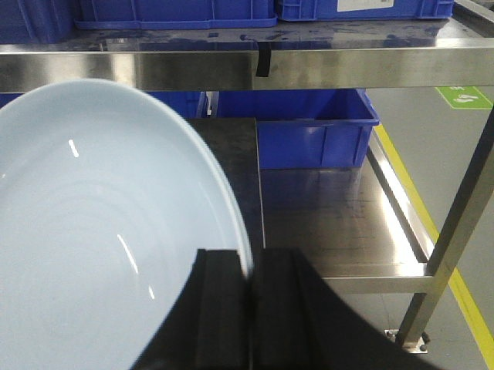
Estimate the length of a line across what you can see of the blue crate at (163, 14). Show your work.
Physical size ≈ 32.8 cm
Endpoints: (82, 14), (274, 14)
Size in the image = 274 - 82 = 192 px
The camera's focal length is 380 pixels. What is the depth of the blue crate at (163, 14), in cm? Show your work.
Depth = focal length × physical size / size in the image = 380 × 32.8 / 192 = 64.9 cm
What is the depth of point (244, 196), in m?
0.431
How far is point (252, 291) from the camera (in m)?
0.098
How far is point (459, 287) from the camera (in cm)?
128.9
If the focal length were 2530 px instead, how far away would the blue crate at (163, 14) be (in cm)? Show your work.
Depth = focal length × physical size / size in the image = 2530 × 32.8 / 192 = 432.2 cm
